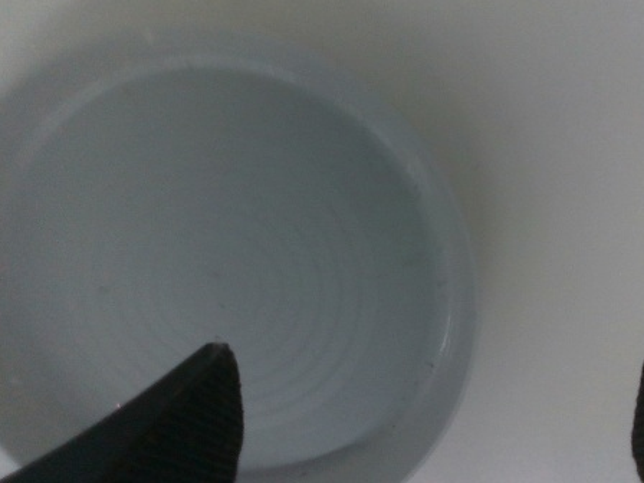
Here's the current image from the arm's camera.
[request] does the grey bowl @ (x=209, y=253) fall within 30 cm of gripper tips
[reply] yes
